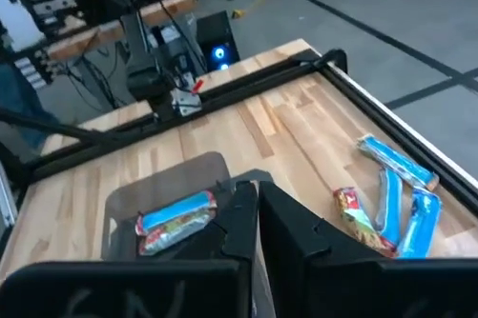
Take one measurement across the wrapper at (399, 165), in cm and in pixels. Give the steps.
True size ≈ 12.6 cm
Edges: (358, 140), (434, 186)
Size in the image = sqrt((434 - 358)^2 + (186 - 140)^2) = 89 px
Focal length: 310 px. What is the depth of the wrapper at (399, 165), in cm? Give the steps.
Depth = focal length * true size / size in the image = 310 * 12.6 / 89 = 43.9 cm
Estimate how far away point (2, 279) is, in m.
0.529
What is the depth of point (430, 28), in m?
2.265
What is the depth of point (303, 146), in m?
0.559
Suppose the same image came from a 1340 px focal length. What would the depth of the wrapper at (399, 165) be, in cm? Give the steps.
Depth = focal length * true size / size in the image = 1340 * 12.6 / 89 = 189.7 cm
